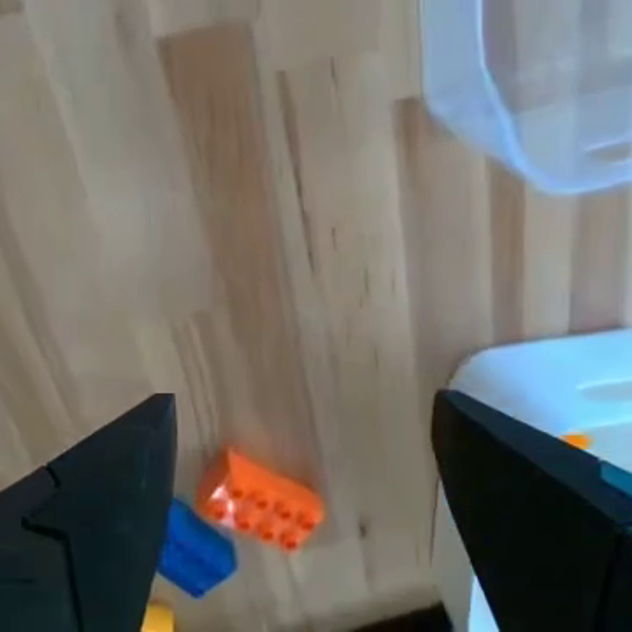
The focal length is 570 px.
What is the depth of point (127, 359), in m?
0.277
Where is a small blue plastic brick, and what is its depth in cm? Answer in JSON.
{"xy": [197, 553], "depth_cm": 31.3}
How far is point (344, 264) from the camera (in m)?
0.275
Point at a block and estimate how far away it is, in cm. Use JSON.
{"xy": [251, 501], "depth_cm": 29.9}
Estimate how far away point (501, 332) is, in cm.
30.7
